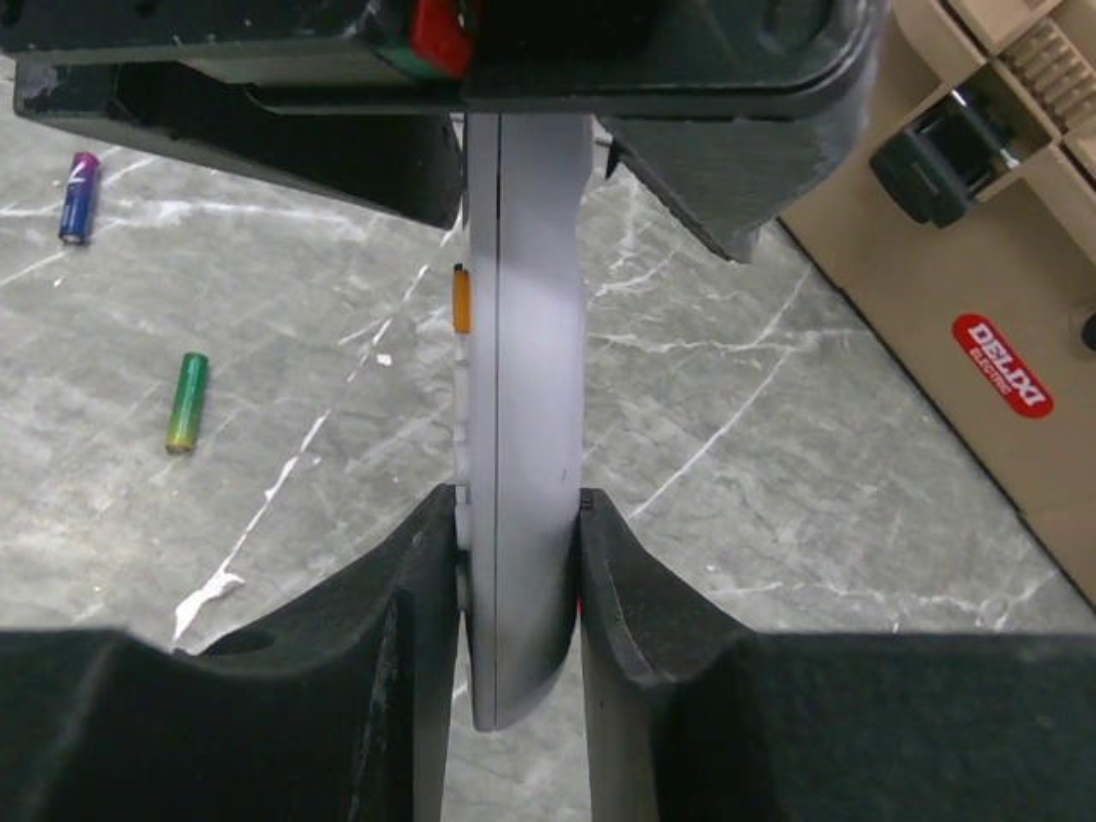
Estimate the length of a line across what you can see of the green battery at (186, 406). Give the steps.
True size ≈ 4.5 cm
Edge pixels: (177, 455), (198, 353)
Size in the image = √((198 - 177)² + (455 - 353)²) = 104 px
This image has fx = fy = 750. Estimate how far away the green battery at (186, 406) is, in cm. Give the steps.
Distance = focal length · true size / size in the image = 750 · 4.5 / 104 = 32.5 cm
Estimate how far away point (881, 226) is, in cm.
45.7
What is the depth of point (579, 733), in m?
0.339
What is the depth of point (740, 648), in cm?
3.3
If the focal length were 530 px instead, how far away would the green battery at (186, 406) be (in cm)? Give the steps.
Distance = focal length · true size / size in the image = 530 · 4.5 / 104 = 22.9 cm
